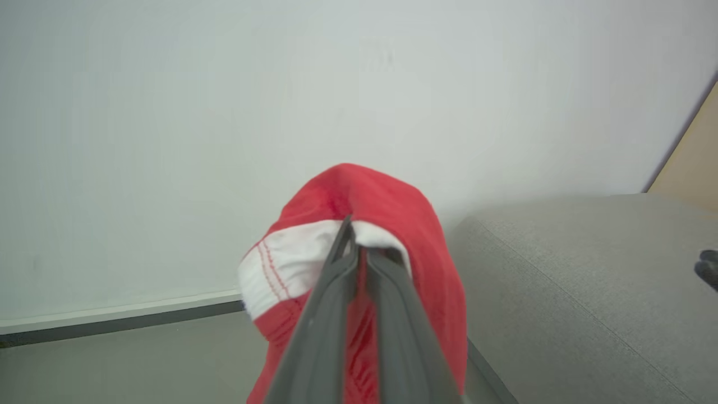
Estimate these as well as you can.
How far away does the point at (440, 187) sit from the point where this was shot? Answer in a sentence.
The distance between the lens and the point at (440, 187) is 27.3 inches.
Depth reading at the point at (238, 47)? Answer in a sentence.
The depth of the point at (238, 47) is 15.7 inches.
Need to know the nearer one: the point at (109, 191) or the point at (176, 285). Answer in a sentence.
Of the two, the point at (109, 191) and the point at (176, 285), the one nearest the camera is the point at (109, 191).
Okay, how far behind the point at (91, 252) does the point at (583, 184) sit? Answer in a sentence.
The depth gap between the point at (91, 252) and the farther point at (583, 184) is 17.9 inches.
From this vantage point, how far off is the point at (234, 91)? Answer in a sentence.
Looking through the camera, the point at (234, 91) is about 16.8 inches away.
